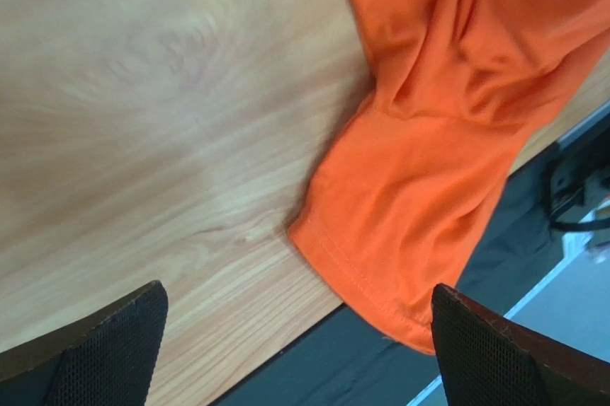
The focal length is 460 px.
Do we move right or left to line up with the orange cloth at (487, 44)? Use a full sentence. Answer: To bring the tool in line with the orange cloth, nudge it right.
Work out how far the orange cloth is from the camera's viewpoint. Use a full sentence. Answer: From where the picture was taken, the orange cloth is about 10.2 inches away.
